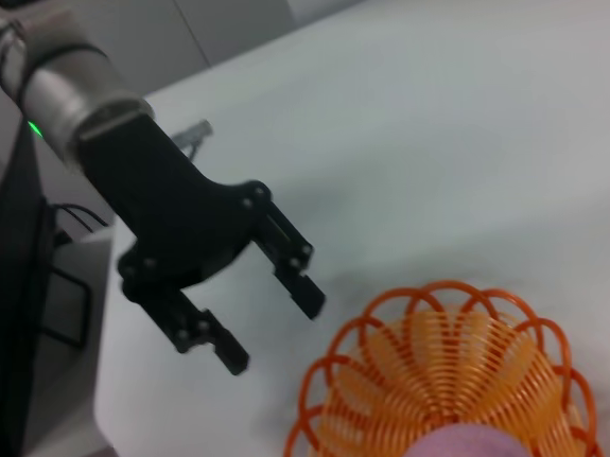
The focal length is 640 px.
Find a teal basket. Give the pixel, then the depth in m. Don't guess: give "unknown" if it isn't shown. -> unknown
Next: point (482, 176) or point (76, 134), which is closer to the camera? -> Closer: point (76, 134)
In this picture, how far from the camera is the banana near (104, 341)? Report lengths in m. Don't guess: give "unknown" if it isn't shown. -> unknown
Give the depth of point (134, 258) relative to the camera. Report lengths in m. -> Around 0.302 m.
How far back from the lens is the basket near (443, 386)? Report lengths in m. Don't guess: give "unknown" if it isn't shown. -> 0.316 m from the camera.
